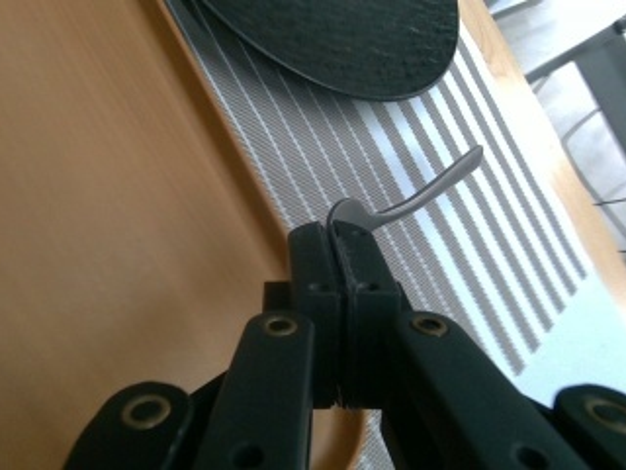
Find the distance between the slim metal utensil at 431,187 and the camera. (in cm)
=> 23.8 cm
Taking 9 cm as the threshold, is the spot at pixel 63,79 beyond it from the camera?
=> yes
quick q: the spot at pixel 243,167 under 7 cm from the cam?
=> no
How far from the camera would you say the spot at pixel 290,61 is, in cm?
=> 19.0 cm
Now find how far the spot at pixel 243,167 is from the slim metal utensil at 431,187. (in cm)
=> 11.5 cm
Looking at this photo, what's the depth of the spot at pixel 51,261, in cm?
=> 13.2 cm
